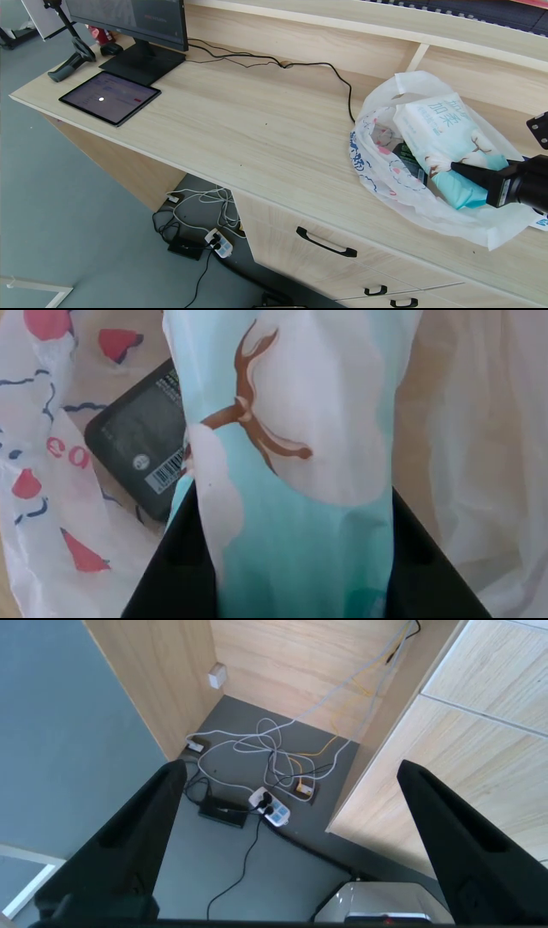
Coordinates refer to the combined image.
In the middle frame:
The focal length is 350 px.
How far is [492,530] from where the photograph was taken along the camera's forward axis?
15.8 centimetres

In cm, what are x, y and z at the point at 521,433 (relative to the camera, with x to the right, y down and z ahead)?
(11.2, -1.4, 16.2)

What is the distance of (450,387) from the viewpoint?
0.622ft

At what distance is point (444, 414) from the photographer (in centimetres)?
19.0

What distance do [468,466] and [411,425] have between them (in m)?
0.04

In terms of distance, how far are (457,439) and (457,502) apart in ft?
0.11

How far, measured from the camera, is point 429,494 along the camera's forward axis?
18.8cm

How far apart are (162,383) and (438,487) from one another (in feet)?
0.51

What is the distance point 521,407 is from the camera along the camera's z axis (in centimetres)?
16.4

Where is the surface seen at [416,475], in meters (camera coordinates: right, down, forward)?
(0.079, 0.007, 0.199)

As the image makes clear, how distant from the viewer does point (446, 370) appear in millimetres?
193

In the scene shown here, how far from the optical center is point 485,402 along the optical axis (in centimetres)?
17.6

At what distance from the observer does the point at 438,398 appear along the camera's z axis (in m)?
0.19
